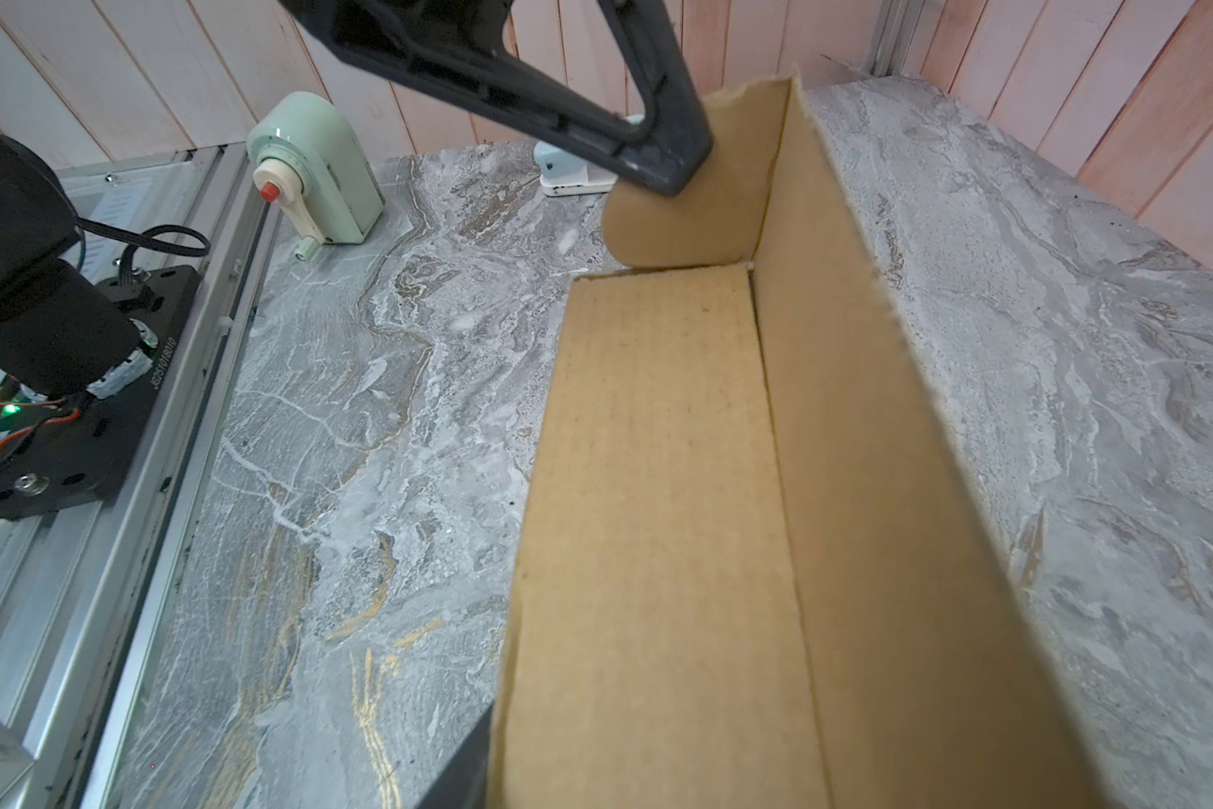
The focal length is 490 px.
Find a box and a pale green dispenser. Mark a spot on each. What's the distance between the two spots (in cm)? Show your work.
Box: pixel (746, 678), depth ≈ 6.8 cm
Pale green dispenser: pixel (310, 173), depth ≈ 36.4 cm
Offset across the image ≈ 34.4 cm
Depth offset = 36.4 - 6.8 = 29.6 cm
Distance = sqrt(offset across the image^2 + depth offset^2) = sqrt(34.4^2 + 29.6^2) = 45.4 cm
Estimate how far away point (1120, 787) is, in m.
0.19
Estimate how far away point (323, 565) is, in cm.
25.4
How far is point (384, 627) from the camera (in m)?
0.23
